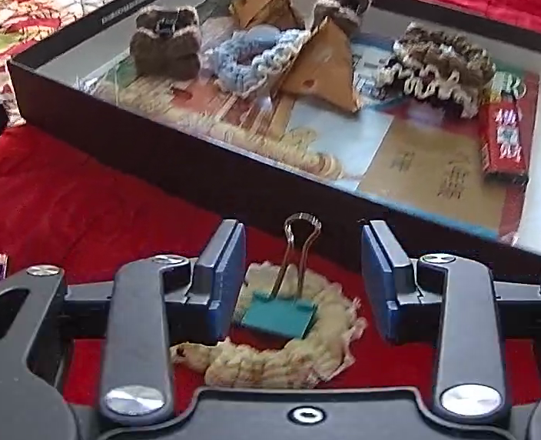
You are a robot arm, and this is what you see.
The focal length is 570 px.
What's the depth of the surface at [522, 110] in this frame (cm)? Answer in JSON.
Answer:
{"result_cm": 33.3}
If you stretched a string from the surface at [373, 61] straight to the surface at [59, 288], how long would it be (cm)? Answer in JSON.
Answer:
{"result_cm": 32.6}
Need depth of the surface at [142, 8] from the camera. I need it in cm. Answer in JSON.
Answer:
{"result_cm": 38.8}
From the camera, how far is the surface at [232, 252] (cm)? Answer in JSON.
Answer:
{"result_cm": 11.8}
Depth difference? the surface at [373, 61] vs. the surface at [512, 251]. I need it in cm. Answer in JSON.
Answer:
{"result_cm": 16.7}
